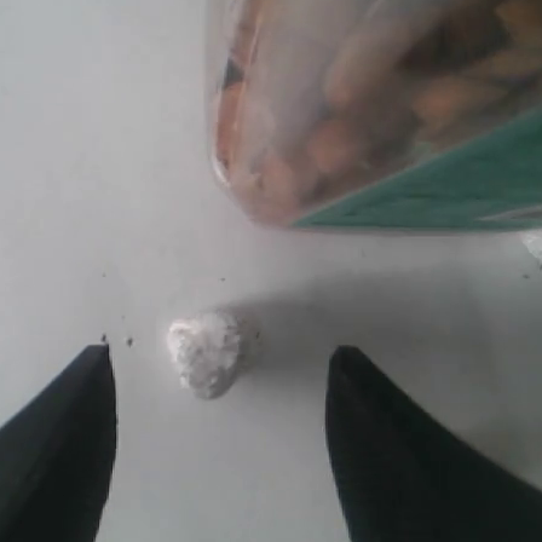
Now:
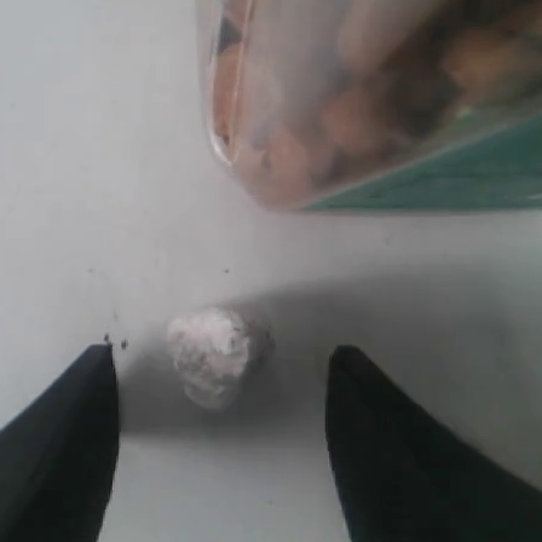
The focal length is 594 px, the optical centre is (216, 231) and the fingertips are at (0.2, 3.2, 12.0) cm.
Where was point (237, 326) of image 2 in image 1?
[230, 324]
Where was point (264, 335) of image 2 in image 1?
[254, 333]
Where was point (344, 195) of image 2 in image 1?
[324, 212]
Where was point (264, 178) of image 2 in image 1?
[258, 197]
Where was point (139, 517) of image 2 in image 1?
[139, 497]
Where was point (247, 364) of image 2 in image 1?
[237, 358]
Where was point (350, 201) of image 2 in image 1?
[330, 218]
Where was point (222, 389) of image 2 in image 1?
[215, 380]
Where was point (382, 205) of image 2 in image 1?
[358, 222]
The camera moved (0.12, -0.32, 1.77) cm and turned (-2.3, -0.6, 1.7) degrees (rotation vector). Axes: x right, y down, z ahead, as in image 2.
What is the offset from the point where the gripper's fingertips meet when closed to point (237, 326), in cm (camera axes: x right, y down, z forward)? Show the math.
Same point in image 1: (230, 324)
Lens distortion: small
With the camera's turn undone = (230, 324) rotated by (2.3, 0.6, -1.7) degrees = (239, 299)
Shift in y = 299 − 326 = -27 px
Pixels from centre = 299 − 231 = 68 px
Depth = (focal length × move down − pixels from centre × move ahead) ÷ shift = (594 × (-0.32) − 68 × 1.77) ÷ (-27) = (-190.08 − 120.36) ÷ (-27) = -310.44 ÷ (-27) = 11.5 cm
Right of the camera = (x − centre x) × depth ÷ focal length = (237 − 216) × 11.5 ÷ 594 = 0.4 cm
Down from the camera = (y − centre y) × depth ÷ focal length = (326 − 231) × 11.5 ÷ 594 = 1.8 cm
Offset = (right, down, depth) − fingertips = (0.4, 1.8, 11.5) − (0.2, 3.2, 12.0) = (0.2, -1.4, -0.5) cm
If I closed now, would that point be between the fingertips? maybe
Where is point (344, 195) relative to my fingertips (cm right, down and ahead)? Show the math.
Same point in image 1: (324, 212)
Lens distortion: small
With the camera's turn undone = (324, 212) rotated by (2.3, 0.6, -1.7) degrees = (330, 185)
Shift in x = 330 − 344 = -14 px
Pixels from centre = 330 − 216 = 114 px
Depth = (focal length × move right − pixels from centre × move ahead) ÷ shift = (594 × 0.12 − 114 × 1.77) ÷ (-14) = (71.28 − 201.78) ÷ (-14) = -130.5 ÷ (-14) = 9.3 cm
Right of the camera = (x − centre x) × depth ÷ focal length = (344 − 216) × 9.3 ÷ 594 = 2.0 cm
Down from the camera = (y − centre y) × depth ÷ focal length = (195 − 231) × 9.3 ÷ 594 = -0.6 cm
Offset = (right, down, depth) − fingertips = (2.0, -0.6, 9.3) − (0.2, 3.2, 12.0) = (1.8, -3.8, -2.7) cm
If I closed now, would that point be between the fingertips? no
